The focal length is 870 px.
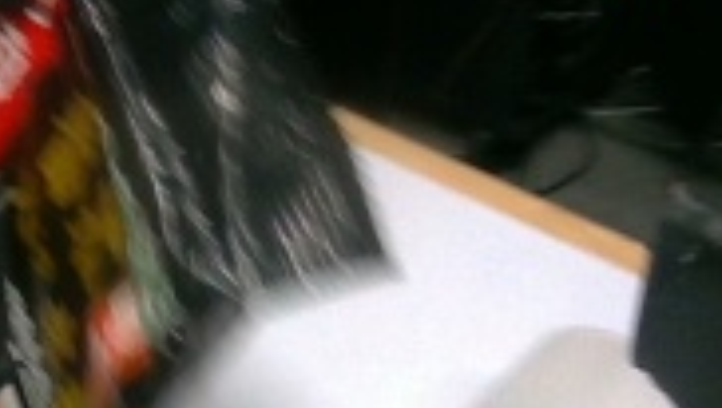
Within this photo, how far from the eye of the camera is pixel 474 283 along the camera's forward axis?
0.528 meters

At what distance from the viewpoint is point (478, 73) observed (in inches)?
72.81

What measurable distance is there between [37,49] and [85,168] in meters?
0.033

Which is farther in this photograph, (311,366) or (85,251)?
(311,366)

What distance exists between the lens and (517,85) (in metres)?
1.837

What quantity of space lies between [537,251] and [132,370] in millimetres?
420

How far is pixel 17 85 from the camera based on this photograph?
197mm

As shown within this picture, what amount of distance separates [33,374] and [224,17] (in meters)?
0.097

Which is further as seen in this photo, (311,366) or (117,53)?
(311,366)

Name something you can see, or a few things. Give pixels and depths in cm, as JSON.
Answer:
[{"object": "bag", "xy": [164, 112], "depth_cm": 16.8}]

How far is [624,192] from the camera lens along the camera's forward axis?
6.321ft

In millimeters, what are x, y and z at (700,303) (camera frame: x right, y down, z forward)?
(33, 10, 91)

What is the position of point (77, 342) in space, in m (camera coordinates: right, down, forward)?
(-0.064, 0.031, 0.187)

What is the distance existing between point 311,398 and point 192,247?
0.286m

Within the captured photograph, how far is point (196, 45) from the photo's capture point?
0.579 ft

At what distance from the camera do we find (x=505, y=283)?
0.531m

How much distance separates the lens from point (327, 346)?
0.467 meters

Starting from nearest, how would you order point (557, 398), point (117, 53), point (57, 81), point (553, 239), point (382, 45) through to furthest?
point (117, 53) < point (57, 81) < point (557, 398) < point (553, 239) < point (382, 45)
